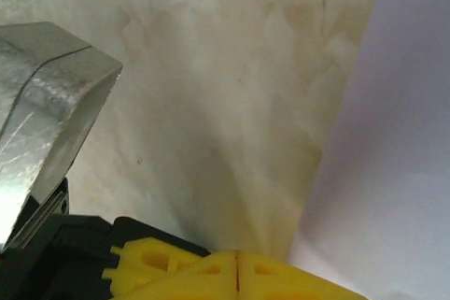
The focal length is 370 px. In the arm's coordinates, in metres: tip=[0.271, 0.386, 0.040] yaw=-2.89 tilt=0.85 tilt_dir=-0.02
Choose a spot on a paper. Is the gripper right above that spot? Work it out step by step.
Paper: at (416, 220)
Going straight down, the gripper lands at: (304, 231)
Offset right in the image ≈ 0.032 m
Offset up in the image ≈ 0.017 m
Image right, in the arm's axes = (cos(yaw), sin(yaw)) = (cos(-2.89), sin(-2.89)) = (-0.969, -0.249)
Image up, in the arm's axes = (-sin(yaw), cos(yaw)) = (0.249, -0.969)
Move = offset right · image right + offset up · image up = 0.032 · (-0.969, -0.249) + 0.017 · (0.249, -0.969) = (-0.027, -0.024) m
New position = tip + move = (0.271, 0.386) + (-0.027, -0.024) = (0.244, 0.362) m
Length of the move = √((-0.027)² + (-0.024)²) = 0.036 m
Lined up (within 0.02 m)? 0.036 ≥ 0.02, so no
